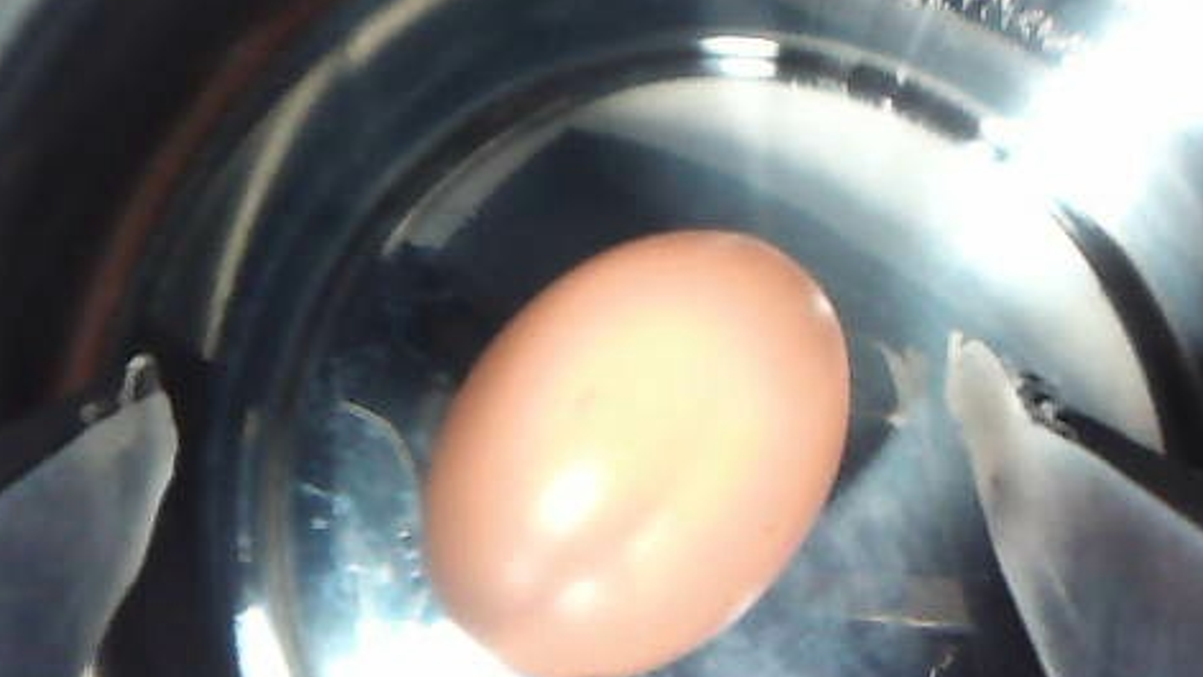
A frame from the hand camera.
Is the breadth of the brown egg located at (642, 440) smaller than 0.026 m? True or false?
false
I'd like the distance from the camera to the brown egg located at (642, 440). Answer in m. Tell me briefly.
From the lens, the brown egg located at (642, 440) is about 0.122 m away.
